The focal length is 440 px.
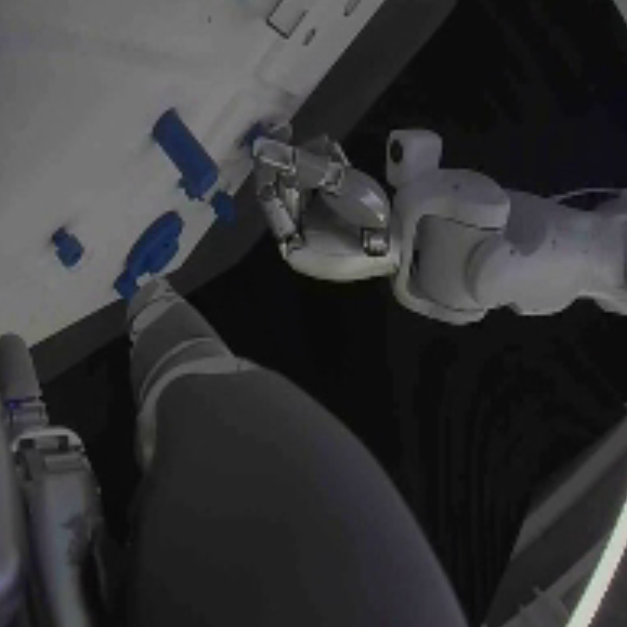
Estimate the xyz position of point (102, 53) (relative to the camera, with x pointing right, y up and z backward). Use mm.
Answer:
(-71, 82, -143)

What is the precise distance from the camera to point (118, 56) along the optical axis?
0.152 m

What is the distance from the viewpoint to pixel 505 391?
3.290 feet

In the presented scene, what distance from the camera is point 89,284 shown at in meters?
0.308

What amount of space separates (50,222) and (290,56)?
0.666ft

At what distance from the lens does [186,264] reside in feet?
1.843

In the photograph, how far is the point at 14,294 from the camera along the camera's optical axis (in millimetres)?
217

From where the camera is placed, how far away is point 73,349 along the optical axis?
41.0 centimetres

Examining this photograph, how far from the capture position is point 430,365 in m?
0.939

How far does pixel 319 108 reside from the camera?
0.529 meters

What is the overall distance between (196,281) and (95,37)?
56.4cm

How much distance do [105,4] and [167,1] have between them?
36mm

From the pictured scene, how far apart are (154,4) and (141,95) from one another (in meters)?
0.033

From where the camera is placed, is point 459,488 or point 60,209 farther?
point 459,488

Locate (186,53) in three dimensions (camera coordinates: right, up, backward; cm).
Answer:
(-5.6, 10.9, -20.9)

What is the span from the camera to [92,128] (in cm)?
16.3

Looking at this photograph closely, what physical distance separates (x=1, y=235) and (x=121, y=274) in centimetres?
20.5

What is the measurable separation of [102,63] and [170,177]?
153mm

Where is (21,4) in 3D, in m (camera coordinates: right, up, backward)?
(-0.082, 0.084, -0.106)
